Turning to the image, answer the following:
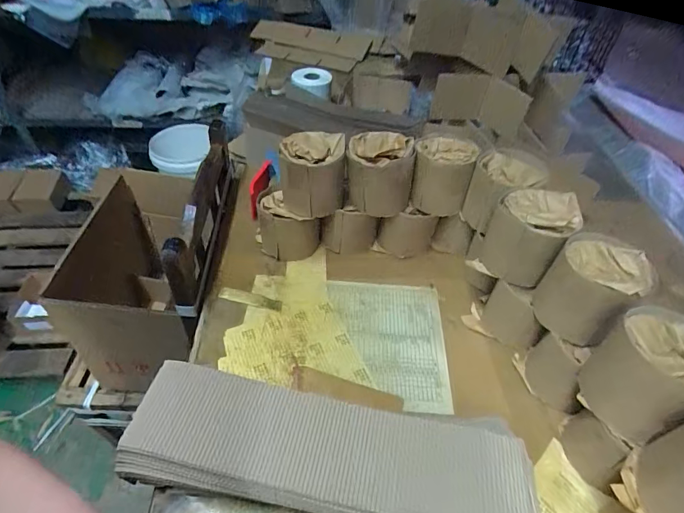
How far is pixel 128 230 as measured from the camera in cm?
105.8

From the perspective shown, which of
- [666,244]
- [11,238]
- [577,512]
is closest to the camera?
[577,512]

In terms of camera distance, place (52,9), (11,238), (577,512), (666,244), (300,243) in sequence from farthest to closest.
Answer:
(11,238) > (52,9) > (666,244) > (300,243) > (577,512)

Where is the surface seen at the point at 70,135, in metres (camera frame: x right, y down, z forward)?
(-1.403, -0.622, 2.028)

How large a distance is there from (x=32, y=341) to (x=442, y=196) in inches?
58.27

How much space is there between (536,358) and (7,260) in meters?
1.982

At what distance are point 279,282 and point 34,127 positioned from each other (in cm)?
215.0

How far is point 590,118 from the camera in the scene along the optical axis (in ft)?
4.832

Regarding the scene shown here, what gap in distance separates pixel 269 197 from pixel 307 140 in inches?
4.72

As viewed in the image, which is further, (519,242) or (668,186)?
(668,186)

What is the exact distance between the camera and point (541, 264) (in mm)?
504

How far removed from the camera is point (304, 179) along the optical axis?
2.080ft

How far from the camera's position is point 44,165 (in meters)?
1.999

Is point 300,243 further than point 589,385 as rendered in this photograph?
Yes

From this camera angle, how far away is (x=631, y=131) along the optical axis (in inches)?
58.56

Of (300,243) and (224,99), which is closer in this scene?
(300,243)

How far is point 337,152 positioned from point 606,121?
1.390 m

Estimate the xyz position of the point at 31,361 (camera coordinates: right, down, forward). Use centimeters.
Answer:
(-105.6, 35.9, 133.8)

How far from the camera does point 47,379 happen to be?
1.330 metres

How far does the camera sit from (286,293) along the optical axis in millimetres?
633

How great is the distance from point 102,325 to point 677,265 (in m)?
1.020

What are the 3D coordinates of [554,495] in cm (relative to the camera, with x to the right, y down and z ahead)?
(23.9, 26.8, 44.1)

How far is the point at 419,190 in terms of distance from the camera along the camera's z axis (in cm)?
62.4
